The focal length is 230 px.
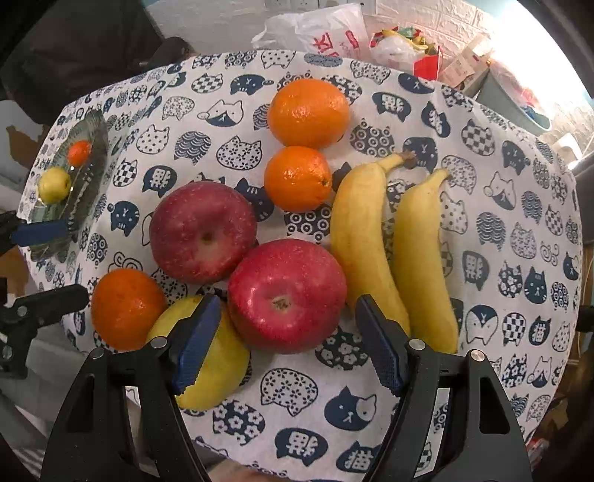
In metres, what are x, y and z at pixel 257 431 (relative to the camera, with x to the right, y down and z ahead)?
(-0.022, 0.143, 0.126)

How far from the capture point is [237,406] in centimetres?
13.7

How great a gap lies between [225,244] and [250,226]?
2.0cm

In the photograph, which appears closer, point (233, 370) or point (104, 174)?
point (233, 370)

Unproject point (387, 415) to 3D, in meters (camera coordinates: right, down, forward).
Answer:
(0.076, 0.133, 0.123)

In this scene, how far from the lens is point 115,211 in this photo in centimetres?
18.5

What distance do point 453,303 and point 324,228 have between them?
0.125 meters

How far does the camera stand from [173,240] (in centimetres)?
11.9

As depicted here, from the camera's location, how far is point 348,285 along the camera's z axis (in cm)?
14.3

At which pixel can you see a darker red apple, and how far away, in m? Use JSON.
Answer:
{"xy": [202, 230], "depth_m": 0.123}

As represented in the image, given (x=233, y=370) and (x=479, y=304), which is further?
(x=479, y=304)

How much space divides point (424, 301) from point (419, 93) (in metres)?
0.194

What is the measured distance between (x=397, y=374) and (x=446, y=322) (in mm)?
96

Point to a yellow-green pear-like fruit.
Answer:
[208, 367]

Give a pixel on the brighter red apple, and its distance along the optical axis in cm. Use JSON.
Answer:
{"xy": [286, 295], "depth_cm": 11.0}

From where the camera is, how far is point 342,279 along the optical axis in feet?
0.392

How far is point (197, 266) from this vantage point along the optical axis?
12.6 centimetres

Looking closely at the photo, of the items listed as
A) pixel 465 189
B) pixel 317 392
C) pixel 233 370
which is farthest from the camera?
pixel 465 189

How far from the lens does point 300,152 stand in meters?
0.150

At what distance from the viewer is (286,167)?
0.487 ft
